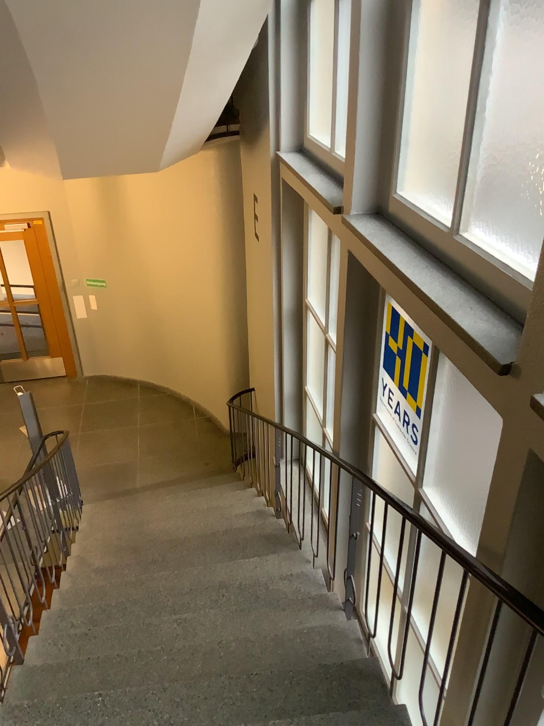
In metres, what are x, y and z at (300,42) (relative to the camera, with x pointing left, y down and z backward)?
(-0.20, -2.11, -4.06)

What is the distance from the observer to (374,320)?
3.24 m

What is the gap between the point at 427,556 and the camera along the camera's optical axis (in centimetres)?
242

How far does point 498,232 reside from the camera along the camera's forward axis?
2014 millimetres

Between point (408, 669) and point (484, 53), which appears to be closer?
point (484, 53)

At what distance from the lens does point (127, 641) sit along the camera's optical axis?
9.57 feet

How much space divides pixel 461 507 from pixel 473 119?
1.54 meters

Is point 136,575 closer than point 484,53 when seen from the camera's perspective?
No

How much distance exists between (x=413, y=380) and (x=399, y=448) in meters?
0.44

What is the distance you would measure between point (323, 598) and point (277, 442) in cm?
147

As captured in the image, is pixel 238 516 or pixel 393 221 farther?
pixel 238 516

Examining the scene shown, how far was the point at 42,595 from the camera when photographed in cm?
337

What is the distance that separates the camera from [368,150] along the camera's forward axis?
2834 millimetres

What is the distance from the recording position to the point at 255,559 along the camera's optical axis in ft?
12.9

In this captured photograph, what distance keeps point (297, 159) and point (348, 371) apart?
1.58m

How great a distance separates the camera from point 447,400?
2576 millimetres

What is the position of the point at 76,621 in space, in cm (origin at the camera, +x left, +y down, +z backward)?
(103, 141, -318)

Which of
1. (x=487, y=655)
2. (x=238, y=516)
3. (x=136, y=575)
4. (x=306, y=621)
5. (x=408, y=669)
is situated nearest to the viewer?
(x=487, y=655)

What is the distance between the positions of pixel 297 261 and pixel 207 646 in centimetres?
298

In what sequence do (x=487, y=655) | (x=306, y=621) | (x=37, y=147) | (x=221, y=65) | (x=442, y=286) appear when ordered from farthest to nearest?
(x=37, y=147)
(x=221, y=65)
(x=306, y=621)
(x=442, y=286)
(x=487, y=655)

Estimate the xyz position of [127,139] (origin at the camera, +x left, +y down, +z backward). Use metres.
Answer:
(0.96, -1.45, -4.02)

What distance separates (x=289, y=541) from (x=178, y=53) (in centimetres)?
316

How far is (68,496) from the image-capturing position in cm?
487
